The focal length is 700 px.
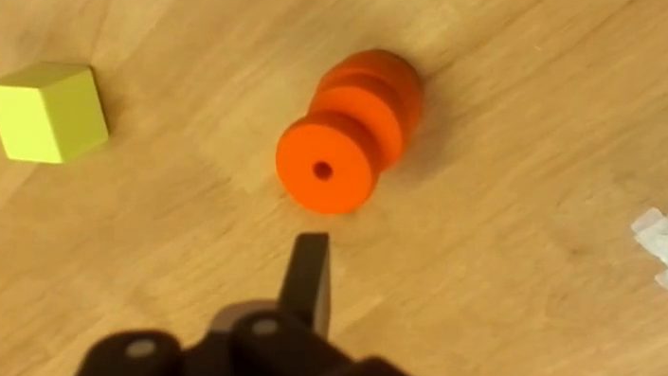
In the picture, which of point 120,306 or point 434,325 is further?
point 120,306

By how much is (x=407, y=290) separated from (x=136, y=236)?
137 millimetres

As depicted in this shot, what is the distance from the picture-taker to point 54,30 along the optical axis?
30.3cm

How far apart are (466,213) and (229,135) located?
0.105 m

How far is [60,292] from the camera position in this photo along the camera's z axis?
38.9 centimetres

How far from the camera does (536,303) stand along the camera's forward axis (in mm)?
289

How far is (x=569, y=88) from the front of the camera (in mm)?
240

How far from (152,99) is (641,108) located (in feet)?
0.648

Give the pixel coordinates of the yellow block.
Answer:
(45,116)

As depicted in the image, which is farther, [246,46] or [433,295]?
[433,295]

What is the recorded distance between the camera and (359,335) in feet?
1.087

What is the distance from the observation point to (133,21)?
0.945 feet

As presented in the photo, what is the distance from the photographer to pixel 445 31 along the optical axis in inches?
9.65

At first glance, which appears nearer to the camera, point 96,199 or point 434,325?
point 434,325

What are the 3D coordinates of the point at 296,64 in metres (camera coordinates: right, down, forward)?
(-0.014, -0.048, 0.272)

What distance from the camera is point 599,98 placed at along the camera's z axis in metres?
0.238

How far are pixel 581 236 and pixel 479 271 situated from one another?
0.046 metres

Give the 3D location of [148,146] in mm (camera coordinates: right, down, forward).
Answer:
(-82, -19, 318)
